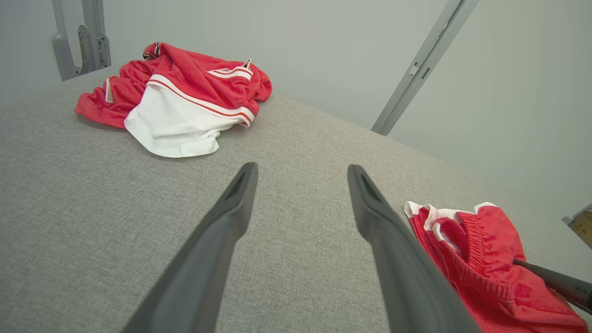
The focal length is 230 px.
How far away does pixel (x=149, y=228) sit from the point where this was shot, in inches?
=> 7.1 inches
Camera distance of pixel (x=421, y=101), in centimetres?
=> 72.3 centimetres
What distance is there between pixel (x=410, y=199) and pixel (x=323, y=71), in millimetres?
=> 513 millimetres
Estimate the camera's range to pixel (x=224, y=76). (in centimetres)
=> 31.5 centimetres
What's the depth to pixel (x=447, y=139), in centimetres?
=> 78.5 centimetres
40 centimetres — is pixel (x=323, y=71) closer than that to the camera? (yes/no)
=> No
